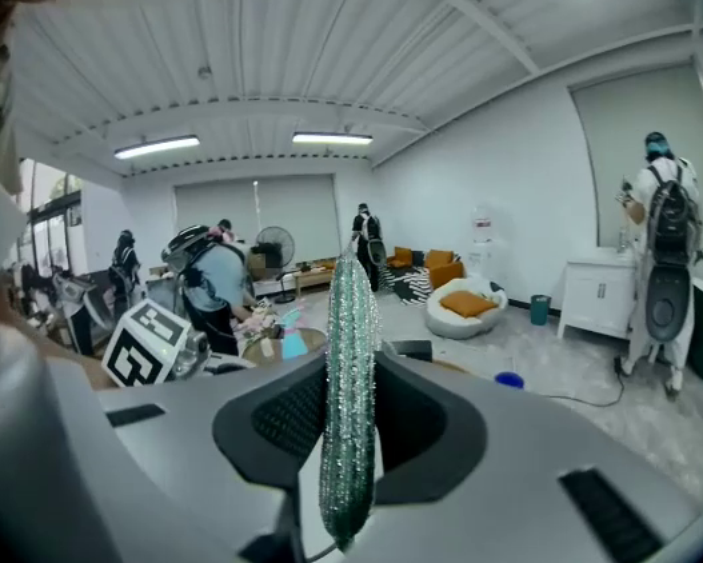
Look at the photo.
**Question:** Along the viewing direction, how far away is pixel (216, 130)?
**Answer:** 2.151 m.

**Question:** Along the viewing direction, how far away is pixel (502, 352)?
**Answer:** 1.530 m.

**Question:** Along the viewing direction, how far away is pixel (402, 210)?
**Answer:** 3.896 m.

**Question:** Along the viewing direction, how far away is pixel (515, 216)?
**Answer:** 1.966 m.

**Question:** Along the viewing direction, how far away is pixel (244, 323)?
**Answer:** 1.160 m.

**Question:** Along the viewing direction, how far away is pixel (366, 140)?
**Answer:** 2.593 m.

